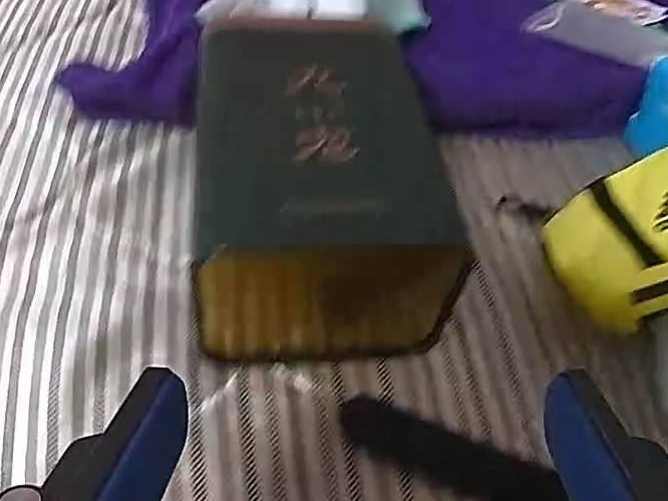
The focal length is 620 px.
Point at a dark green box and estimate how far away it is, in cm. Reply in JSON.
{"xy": [316, 175], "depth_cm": 17.4}
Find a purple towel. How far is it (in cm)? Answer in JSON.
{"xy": [476, 3], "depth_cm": 38.2}
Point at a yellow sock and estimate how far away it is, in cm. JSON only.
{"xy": [666, 234], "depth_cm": 21.7}
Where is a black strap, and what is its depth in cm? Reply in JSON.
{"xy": [457, 471], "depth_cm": 18.3}
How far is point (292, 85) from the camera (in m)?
0.200
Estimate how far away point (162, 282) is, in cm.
21.5
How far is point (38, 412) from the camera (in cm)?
17.3
